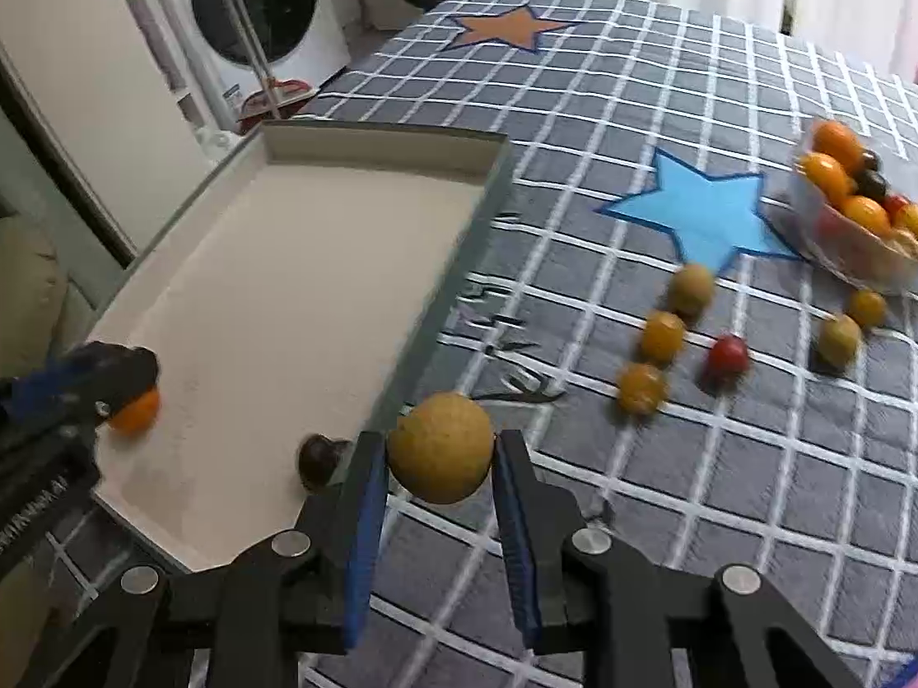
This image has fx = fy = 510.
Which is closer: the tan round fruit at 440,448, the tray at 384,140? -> tan round fruit
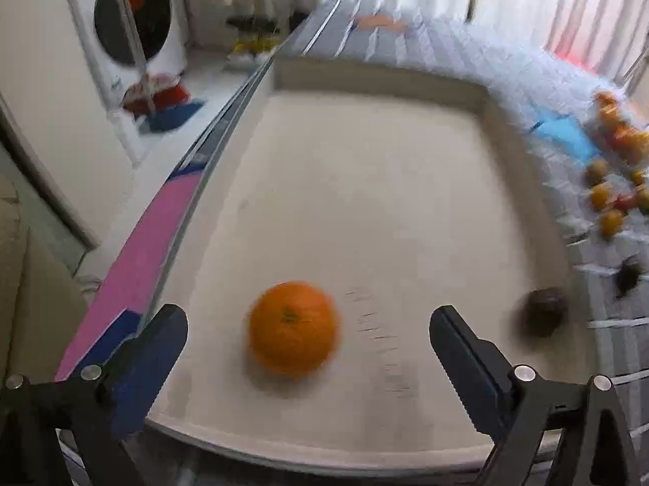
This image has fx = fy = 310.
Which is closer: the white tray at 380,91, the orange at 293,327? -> orange
